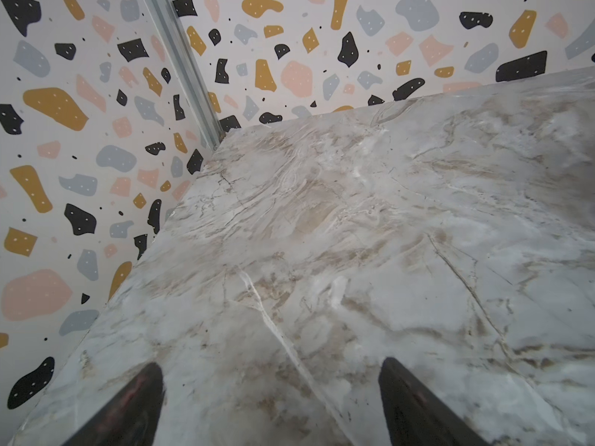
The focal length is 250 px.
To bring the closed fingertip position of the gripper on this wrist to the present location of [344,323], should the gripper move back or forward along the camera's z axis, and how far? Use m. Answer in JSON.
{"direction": "forward", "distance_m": 0.106}

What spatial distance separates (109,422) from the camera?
0.060 m

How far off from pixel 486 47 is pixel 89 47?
554 mm

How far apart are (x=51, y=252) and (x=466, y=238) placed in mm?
431

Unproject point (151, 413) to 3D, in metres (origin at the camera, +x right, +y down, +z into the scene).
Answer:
(-0.050, 0.061, 0.078)

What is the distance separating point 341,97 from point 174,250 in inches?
15.01

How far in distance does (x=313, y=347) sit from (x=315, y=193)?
177mm

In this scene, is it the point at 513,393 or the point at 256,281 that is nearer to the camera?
the point at 513,393

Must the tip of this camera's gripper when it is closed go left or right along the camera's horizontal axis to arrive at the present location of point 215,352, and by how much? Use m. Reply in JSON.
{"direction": "left", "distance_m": 0.057}

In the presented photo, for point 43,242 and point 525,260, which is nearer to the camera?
point 525,260

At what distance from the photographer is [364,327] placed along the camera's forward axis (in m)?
0.192

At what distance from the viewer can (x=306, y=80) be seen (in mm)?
468

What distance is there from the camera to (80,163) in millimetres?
297

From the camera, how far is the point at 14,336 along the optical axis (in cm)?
22.6

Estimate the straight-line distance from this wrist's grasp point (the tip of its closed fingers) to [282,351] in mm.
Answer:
106

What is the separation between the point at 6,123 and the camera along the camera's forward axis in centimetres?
23.3

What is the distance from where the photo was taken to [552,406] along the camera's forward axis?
147mm

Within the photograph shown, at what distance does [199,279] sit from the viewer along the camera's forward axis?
0.256m

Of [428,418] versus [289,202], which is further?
[289,202]

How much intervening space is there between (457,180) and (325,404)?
0.242 meters

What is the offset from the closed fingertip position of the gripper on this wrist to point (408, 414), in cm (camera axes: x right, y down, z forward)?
(4.4, -0.1, -1.4)

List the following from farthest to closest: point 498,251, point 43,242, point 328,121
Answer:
point 328,121, point 43,242, point 498,251

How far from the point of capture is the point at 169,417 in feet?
0.557

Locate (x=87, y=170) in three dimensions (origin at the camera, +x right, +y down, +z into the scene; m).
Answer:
(-0.276, -0.064, 0.305)

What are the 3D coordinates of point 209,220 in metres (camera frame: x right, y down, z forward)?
(-0.117, -0.002, 0.323)

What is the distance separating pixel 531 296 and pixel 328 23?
0.420 m

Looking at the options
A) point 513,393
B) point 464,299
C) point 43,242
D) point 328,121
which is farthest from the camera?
point 328,121
